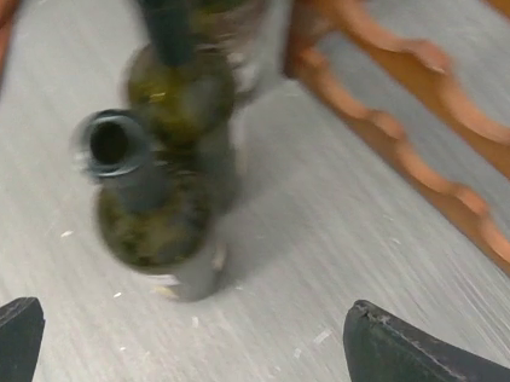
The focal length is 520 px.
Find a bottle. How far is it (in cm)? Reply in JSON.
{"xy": [125, 166], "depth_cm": 20.5}
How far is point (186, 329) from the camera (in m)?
0.48
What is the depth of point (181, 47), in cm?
25.9
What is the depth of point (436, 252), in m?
0.47
